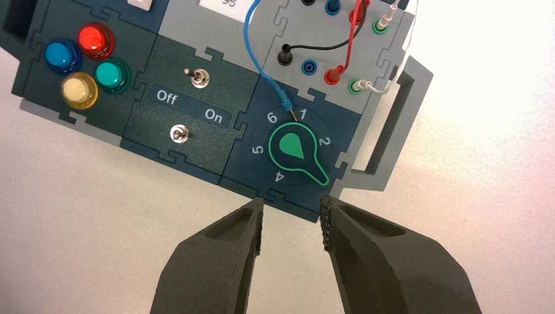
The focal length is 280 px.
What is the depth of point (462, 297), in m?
0.071
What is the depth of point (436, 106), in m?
0.329
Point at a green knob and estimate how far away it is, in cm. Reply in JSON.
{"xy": [291, 149], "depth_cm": 23.3}
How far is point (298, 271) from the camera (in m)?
0.356
